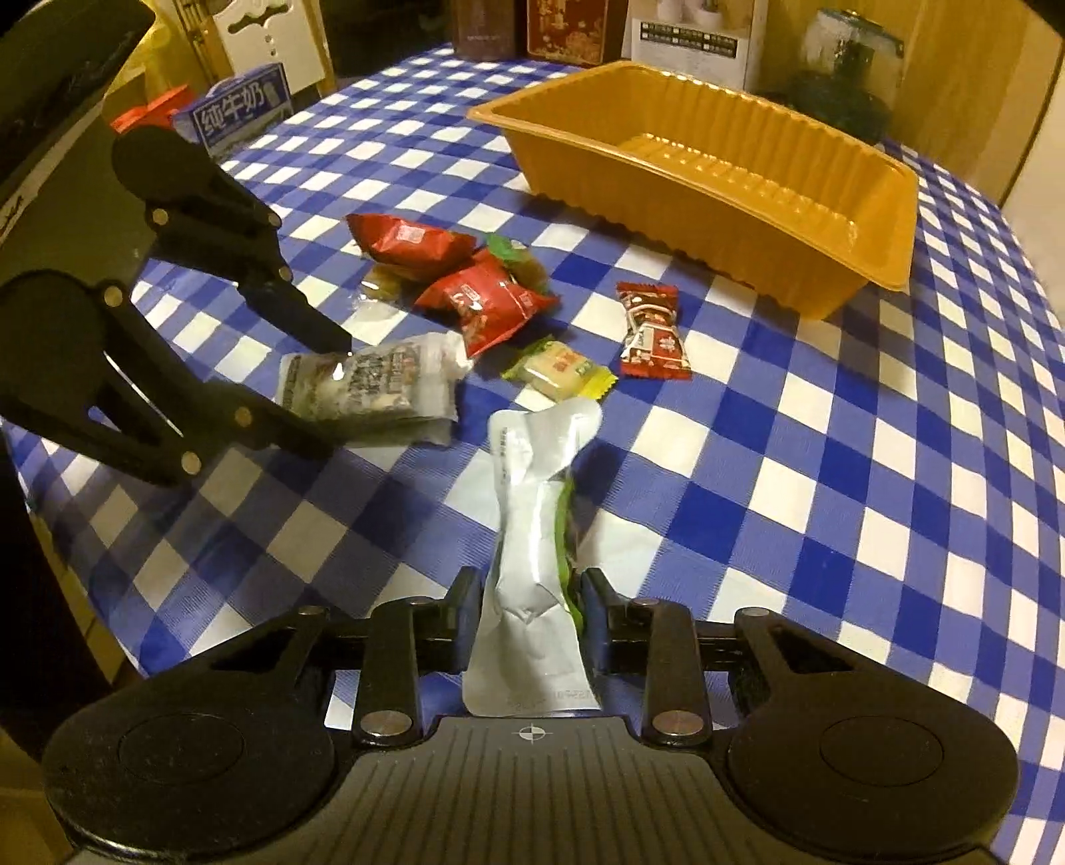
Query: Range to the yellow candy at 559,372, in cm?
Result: About 20.9 centimetres
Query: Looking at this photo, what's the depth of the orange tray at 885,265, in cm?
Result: About 17.6 centimetres
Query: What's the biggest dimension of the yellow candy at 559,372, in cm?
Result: About 4.2 centimetres
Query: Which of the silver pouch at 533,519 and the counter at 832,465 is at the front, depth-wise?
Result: The silver pouch
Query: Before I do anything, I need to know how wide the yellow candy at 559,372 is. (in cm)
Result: About 2.5 centimetres
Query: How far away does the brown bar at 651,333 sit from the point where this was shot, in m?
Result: About 0.220 metres
